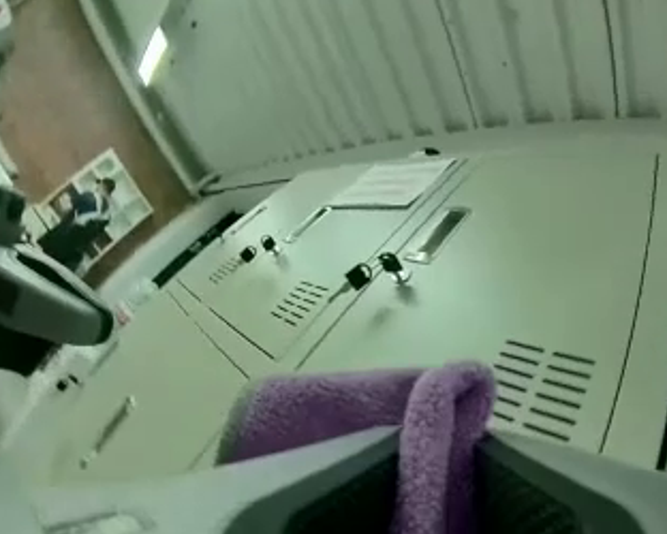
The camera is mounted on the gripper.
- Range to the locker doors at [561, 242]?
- Approximately 24.8 centimetres.
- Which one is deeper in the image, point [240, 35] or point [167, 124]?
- Point [167, 124].
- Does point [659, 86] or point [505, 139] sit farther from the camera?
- Point [505, 139].
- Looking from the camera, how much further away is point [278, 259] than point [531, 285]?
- Approximately 31.5 centimetres.
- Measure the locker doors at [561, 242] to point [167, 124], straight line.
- Approximately 592.5 centimetres.
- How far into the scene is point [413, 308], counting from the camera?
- Approximately 29.3 centimetres.
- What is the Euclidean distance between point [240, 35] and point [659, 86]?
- Approximately 307.5 centimetres.
